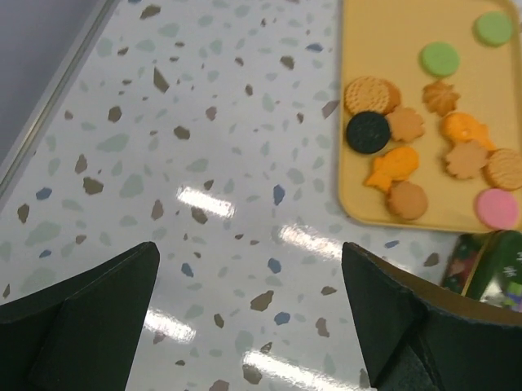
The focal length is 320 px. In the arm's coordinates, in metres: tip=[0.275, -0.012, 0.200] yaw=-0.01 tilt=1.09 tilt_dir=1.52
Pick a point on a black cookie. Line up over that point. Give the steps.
Black cookie: pixel (369, 134)
Going straight down, the gripper lands at: (243, 266)
Error right in the image ≈ 0.130 m
Error up in the image ≈ 0.134 m
Image right, in the arm's axes = (cos(yaw), sin(yaw)) = (cos(-0.01), sin(-0.01)) = (1.000, -0.010)
Image up, in the arm's axes = (-sin(yaw), cos(yaw)) = (0.010, 1.000)
Move = error right * image right + error up * image up = 0.130 * (1.000, -0.010) + 0.134 * (0.010, 1.000) = (0.131, 0.133) m
Goal = tip + move = (0.275, -0.012) + (0.131, 0.133) = (0.406, 0.121) m
Length of the move = sqrt(0.131^2 + 0.133^2) = 0.187 m
Lined up to begin with (within 0.02 m)? 0.187 >= 0.02, so no
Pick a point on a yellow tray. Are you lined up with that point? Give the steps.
Yellow tray: pixel (387, 32)
Going straight down, the gripper lands at: (243, 266)
Error right in the image ≈ 0.170 m
Error up in the image ≈ 0.277 m
Image right, in the arm's axes = (cos(yaw), sin(yaw)) = (cos(-0.01), sin(-0.01)) = (1.000, -0.010)
Image up, in the arm's axes = (-sin(yaw), cos(yaw)) = (0.010, 1.000)
Move = error right * image right + error up * image up = 0.170 * (1.000, -0.010) + 0.277 * (0.010, 1.000) = (0.173, 0.275) m
Goal = tip + move = (0.275, -0.012) + (0.173, 0.275) = (0.448, 0.263) m
Length of the move = sqrt(0.173^2 + 0.275^2) = 0.325 m
Lined up (within 0.02 m)? 0.325 >= 0.02, so no
